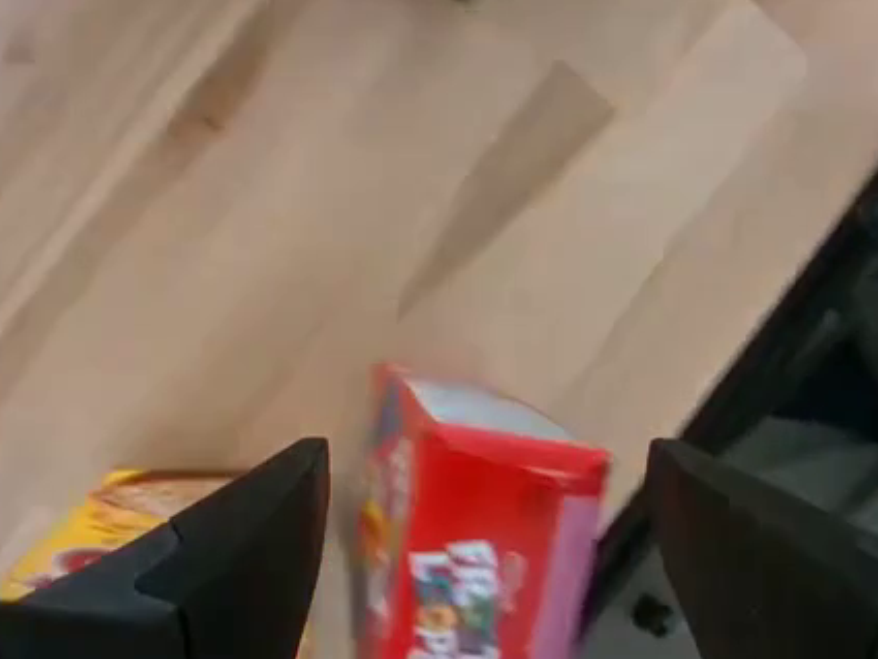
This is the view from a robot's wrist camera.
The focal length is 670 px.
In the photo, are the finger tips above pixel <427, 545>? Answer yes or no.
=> Yes.
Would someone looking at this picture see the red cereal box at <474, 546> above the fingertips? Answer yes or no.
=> No.
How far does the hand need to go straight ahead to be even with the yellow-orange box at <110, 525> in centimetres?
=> Estimated 6.3 cm.
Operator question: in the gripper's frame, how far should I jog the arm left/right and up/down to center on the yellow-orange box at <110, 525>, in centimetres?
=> It's 10.2 cm left and 5.4 cm down in the gripper's frame.
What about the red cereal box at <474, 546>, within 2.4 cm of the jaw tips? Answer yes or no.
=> no
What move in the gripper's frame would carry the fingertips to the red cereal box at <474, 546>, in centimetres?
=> Measured from the fingertips in gripper coordinates, the red cereal box at <474, 546> lies 0.2 cm left, 2.8 cm down and 1.9 cm forward.
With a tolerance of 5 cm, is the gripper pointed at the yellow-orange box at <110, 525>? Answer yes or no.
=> no
